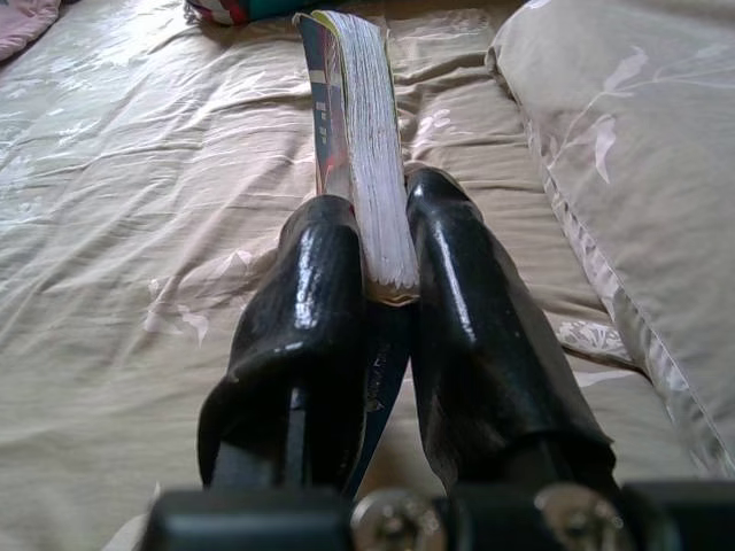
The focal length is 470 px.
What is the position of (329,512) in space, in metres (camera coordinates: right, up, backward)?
(-0.004, -0.028, -0.052)

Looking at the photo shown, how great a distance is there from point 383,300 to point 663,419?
27.9 cm

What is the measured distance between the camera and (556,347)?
3.07 inches

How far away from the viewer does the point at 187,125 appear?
0.620 metres

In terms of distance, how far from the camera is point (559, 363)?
0.254 feet

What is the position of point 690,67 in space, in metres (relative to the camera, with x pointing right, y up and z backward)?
(0.250, 0.157, -0.349)

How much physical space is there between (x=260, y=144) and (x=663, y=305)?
0.465m

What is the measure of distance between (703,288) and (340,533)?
0.274 meters

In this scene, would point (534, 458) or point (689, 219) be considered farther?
point (689, 219)

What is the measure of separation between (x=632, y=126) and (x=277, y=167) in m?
0.358

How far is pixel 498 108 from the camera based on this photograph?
21.25 inches

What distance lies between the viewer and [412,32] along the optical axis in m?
0.696

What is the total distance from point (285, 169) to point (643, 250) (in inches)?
14.70

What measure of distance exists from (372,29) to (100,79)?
0.827 meters

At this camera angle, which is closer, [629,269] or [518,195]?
[629,269]

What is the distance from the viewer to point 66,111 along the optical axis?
70.1 centimetres

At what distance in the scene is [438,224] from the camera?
0.071 meters

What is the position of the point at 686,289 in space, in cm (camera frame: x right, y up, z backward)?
(18.2, -1.0, -25.7)

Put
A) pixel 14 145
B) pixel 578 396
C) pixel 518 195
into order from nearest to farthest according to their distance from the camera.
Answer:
pixel 578 396
pixel 518 195
pixel 14 145

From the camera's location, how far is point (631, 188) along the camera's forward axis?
1.017ft

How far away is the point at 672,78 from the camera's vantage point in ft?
1.135

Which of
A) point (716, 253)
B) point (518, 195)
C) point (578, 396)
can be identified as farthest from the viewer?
point (518, 195)

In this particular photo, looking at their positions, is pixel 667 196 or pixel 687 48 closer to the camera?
pixel 667 196
